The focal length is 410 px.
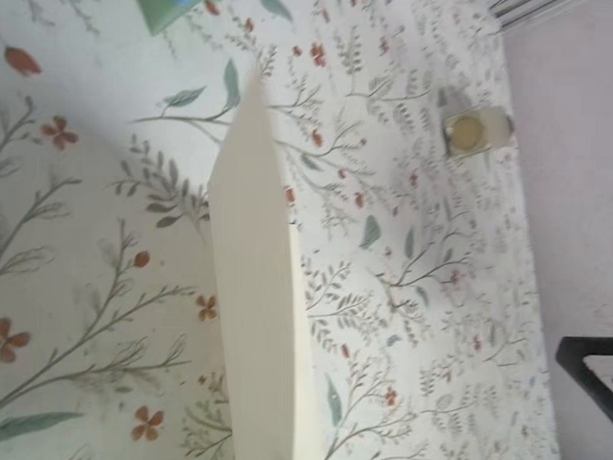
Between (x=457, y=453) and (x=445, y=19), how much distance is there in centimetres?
45.0

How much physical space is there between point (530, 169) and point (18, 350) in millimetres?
754

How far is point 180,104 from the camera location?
8.14 inches

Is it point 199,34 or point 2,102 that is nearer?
point 2,102

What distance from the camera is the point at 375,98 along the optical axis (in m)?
0.36

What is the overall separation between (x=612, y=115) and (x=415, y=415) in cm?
57.4

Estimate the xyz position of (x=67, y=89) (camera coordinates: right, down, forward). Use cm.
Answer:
(-9.7, -5.2, 16.6)

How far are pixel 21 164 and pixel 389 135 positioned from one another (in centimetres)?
28.2

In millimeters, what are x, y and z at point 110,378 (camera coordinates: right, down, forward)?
(-78, 55, 156)

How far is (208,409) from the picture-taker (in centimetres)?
18.6

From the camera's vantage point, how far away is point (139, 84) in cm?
19.2

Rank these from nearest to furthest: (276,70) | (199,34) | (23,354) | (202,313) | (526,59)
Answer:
(23,354) → (202,313) → (199,34) → (276,70) → (526,59)

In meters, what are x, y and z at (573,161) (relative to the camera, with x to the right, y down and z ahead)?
(0.413, -0.096, 0.677)

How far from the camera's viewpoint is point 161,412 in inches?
6.66

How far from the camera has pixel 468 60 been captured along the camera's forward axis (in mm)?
559

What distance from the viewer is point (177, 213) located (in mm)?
194

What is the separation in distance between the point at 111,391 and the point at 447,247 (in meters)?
0.34

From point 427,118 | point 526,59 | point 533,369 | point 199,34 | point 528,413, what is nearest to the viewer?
point 199,34

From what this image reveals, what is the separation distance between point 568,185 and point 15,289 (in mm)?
747

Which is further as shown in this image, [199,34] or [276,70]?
[276,70]

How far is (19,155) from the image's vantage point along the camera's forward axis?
14.8 cm

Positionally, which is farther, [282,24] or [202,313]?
[282,24]

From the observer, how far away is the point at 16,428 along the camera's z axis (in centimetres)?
13.0
